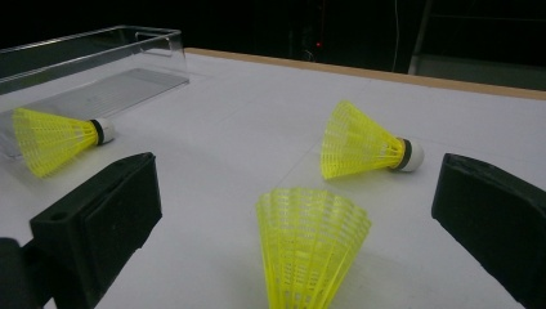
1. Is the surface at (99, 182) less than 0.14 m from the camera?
yes
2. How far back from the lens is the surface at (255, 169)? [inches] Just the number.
9.8
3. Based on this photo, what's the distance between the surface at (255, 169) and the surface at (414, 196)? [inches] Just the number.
5.1
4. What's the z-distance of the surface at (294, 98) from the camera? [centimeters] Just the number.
37.2
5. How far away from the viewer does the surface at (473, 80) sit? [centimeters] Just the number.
137.5
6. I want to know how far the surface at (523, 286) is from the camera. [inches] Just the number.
2.5
